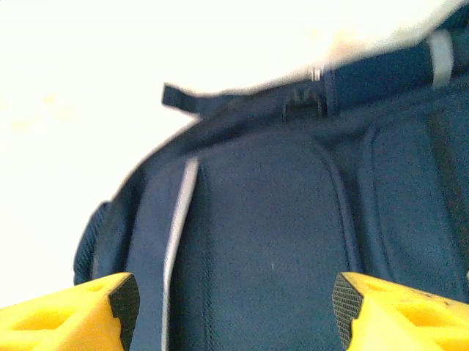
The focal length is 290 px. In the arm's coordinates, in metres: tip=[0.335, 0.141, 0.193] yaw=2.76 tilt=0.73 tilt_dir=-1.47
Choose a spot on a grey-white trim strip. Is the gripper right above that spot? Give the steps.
Grey-white trim strip: at (440, 43)
Spot straight below the gripper: (293, 260)
Gap right in the image ≈ 0.102 m
Gap up in the image ≈ 0.144 m
Image right, in the arm's axes = (cos(yaw), sin(yaw)) = (cos(2.76), sin(2.76)) = (-0.928, 0.372)
Image up, in the arm's axes = (-sin(yaw), cos(yaw)) = (-0.372, -0.928)
Move = gap right × image right + gap up × image up = 0.102 × (-0.928, 0.372) + 0.144 × (-0.372, -0.928) = (-0.148, -0.096) m
Target = tip + move = (0.335, 0.141) + (-0.148, -0.096) = (0.187, 0.045) m
Length of the move = √((-0.148)² + (-0.096)²) = 0.176 m
Lined up (within 0.02 m)? 0.176 ≥ 0.02, so no
